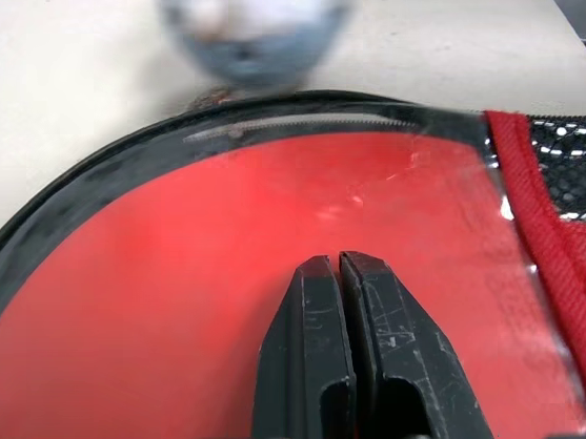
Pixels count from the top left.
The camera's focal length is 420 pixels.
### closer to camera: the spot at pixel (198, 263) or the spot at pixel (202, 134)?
spot at pixel (198, 263)

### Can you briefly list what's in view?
black gripper jaws, a rounded red item with black edging, red trim and black mesh, a blurry silvery object

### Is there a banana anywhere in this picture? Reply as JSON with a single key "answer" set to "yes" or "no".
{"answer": "no"}

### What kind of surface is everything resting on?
a pale, off-white surface

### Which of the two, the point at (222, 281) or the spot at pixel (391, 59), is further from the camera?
spot at pixel (391, 59)

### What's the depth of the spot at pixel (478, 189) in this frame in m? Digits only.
0.120

